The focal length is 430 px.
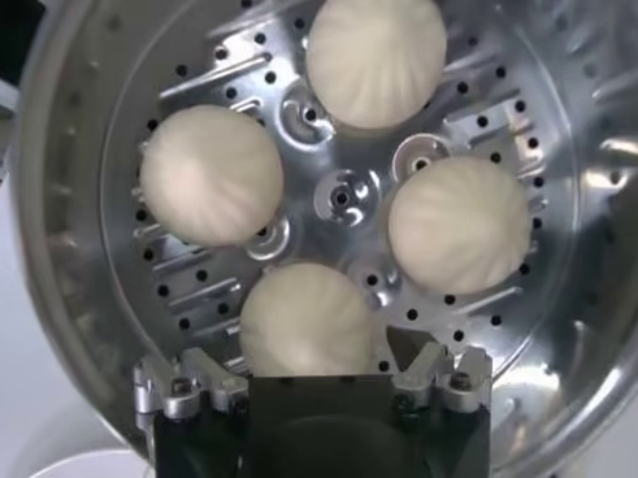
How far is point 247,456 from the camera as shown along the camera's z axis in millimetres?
124

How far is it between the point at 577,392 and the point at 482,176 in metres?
0.113

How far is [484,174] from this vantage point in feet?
0.728

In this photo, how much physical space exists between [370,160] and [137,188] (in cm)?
13.8

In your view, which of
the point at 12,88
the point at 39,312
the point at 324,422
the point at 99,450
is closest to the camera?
the point at 324,422

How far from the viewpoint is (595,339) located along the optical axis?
21.5cm

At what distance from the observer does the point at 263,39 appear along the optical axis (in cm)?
24.9

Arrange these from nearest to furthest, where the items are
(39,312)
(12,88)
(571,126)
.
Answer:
(39,312), (571,126), (12,88)

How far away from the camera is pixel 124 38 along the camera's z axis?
21.8cm

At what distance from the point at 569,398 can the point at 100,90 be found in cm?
28.1

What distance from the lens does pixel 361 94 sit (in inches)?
8.67

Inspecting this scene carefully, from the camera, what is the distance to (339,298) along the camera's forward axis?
246 millimetres

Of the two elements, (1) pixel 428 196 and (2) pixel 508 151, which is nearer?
(1) pixel 428 196

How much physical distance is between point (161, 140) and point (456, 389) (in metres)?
0.171

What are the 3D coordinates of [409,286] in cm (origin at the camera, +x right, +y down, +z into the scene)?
(5.4, 2.8, 25.7)

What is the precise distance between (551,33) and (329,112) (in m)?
0.125

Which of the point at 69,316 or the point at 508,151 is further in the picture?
the point at 508,151

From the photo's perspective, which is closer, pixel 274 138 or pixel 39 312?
pixel 39 312

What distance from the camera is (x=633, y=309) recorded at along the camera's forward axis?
0.206 m

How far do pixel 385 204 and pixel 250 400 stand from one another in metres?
0.143

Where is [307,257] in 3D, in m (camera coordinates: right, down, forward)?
(-0.007, 0.011, 0.256)

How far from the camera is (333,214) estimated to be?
0.254 metres

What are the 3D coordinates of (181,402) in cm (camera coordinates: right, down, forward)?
(-4.6, 5.5, 14.0)
